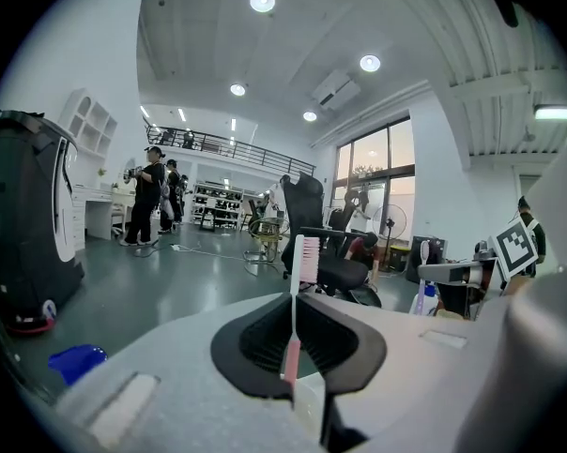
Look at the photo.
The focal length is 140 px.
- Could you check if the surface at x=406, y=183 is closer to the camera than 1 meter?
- No.
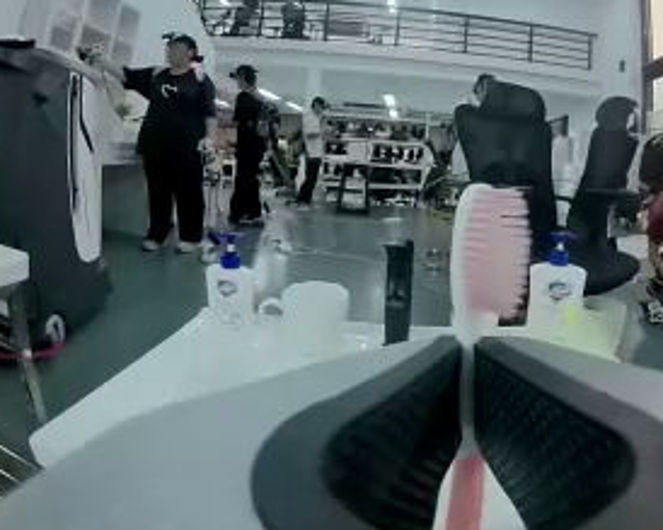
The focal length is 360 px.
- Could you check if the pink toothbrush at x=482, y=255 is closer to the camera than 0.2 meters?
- Yes.
